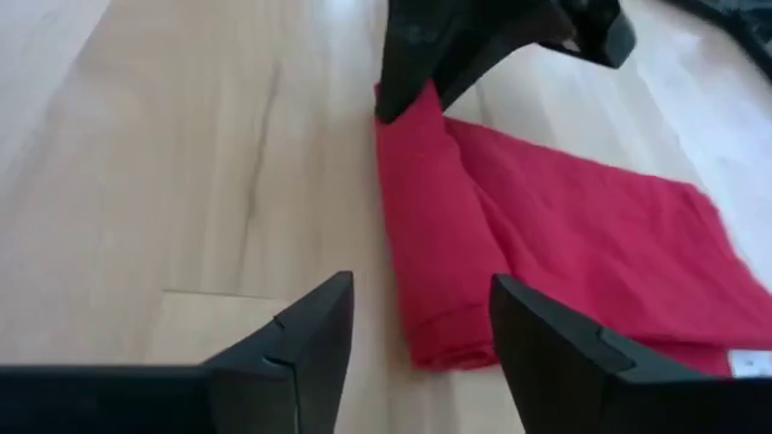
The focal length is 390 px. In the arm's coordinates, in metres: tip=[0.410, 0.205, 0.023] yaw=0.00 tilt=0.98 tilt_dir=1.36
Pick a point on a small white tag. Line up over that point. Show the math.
Small white tag: at (749, 362)
Going straight down, the gripper lands at: (385, 325)
Gap right in the picture ≈ 0.202 m
Gap up in the picture ≈ 0.005 m, after correcting for the viewing angle (in raw pixels, the point is below the landing spot)
Picture right, in the arm's axes = (cos(yaw), sin(yaw)) = (cos(0.00), sin(0.00)) = (1.000, 0.000)
Picture up, in the arm's axes = (-sin(yaw), cos(yaw)) = (0.000, 1.000)
Move = gap right × picture right + gap up × picture up = 0.202 × (1.000, 0.000) + 0.005 × (0.000, 1.000) = (0.202, 0.005) m
New position = tip + move = (0.410, 0.205) + (0.202, 0.005) = (0.612, 0.210) m
Length of the move = √(0.202² + 0.005²) = 0.202 m
Lined up to begin with (within 0.02 m)? 0.202 ≥ 0.02, so no
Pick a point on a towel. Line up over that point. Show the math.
Towel: at (607, 234)
Going straight down, the gripper lands at: (385, 325)
Gap right in the picture ≈ 0.123 m
Gap up in the picture ≈ 0.063 m
Picture right, in the arm's axes = (cos(yaw), sin(yaw)) = (cos(0.00), sin(0.00)) = (1.000, 0.000)
Picture up, in the arm's axes = (-sin(yaw), cos(yaw)) = (0.000, 1.000)
Move = gap right × picture right + gap up × picture up = 0.123 × (1.000, 0.000) + 0.063 × (0.000, 1.000) = (0.123, 0.063) m
New position = tip + move = (0.410, 0.205) + (0.123, 0.063) = (0.533, 0.268) m
Length of the move = √(0.123² + 0.063²) = 0.138 m
Lined up to begin with (within 0.02 m)? 0.138 ≥ 0.02, so no
